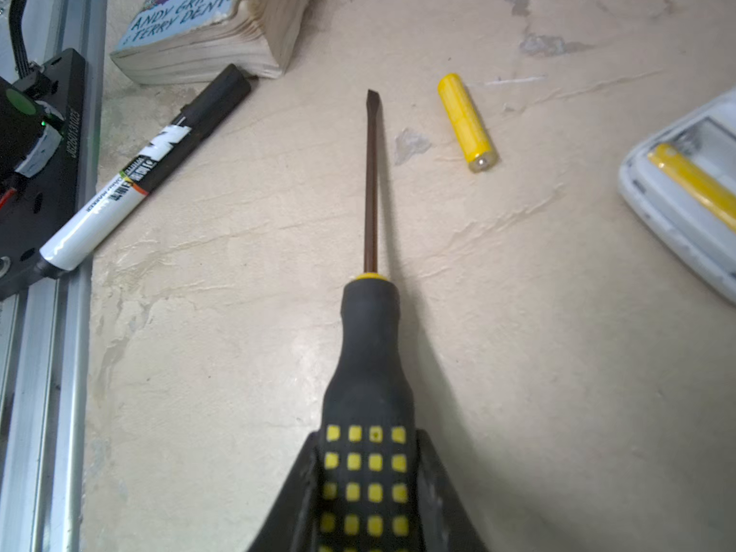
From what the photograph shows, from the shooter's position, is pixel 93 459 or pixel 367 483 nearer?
pixel 367 483

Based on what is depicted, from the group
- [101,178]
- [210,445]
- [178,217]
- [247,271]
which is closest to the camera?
[210,445]

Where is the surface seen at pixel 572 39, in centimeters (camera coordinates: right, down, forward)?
(8.7, -9.4, 13.5)

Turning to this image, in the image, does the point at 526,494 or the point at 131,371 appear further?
the point at 131,371

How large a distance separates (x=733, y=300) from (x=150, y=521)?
0.20 m

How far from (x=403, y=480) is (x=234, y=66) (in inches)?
7.83

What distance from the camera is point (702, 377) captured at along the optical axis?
3.46 inches

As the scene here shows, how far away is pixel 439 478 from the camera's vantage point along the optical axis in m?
0.07

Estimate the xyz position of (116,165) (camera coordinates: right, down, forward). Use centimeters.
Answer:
(-15.8, -6.5, 20.2)

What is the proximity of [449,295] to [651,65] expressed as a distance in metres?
0.11

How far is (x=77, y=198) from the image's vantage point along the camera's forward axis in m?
0.20

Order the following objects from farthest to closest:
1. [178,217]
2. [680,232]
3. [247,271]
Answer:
[178,217] > [247,271] > [680,232]

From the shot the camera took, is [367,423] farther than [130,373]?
No

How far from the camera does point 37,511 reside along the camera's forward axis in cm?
13.6

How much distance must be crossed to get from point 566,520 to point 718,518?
0.03 meters

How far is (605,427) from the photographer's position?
0.297 feet

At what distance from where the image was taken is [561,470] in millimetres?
90

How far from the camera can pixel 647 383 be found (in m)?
0.09

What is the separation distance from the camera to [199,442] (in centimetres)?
12.4

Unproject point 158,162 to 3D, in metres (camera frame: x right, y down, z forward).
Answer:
(-0.111, -0.056, 0.171)

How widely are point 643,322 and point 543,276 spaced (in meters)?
0.03

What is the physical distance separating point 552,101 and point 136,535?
221 millimetres

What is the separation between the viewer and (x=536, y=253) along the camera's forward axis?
4.37 inches
